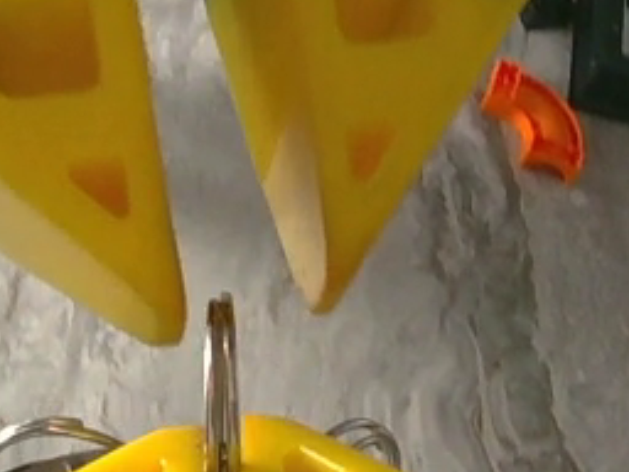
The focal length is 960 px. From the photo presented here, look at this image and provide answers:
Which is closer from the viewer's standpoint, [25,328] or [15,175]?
[15,175]

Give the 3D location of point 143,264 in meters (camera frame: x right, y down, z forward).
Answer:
(-0.016, 0.003, 0.091)

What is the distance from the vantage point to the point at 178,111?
0.572 m

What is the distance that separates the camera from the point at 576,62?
64.2cm

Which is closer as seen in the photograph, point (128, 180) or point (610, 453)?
point (128, 180)

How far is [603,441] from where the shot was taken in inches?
20.39

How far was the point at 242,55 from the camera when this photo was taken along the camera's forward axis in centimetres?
12.4

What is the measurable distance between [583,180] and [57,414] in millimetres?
338

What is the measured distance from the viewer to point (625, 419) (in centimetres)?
52.7

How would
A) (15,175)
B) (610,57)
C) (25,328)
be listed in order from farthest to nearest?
(610,57) > (25,328) > (15,175)

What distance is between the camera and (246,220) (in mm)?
544

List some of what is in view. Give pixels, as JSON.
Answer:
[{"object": "keyring", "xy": [219, 369]}]

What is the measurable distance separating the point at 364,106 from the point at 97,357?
1.360ft

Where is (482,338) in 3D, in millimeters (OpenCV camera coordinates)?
(88, 53, 535)

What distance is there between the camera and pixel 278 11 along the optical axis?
0.334 ft

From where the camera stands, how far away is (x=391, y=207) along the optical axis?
9.8cm

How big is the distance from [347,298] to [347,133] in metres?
0.438

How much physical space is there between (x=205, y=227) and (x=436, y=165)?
14.7 cm
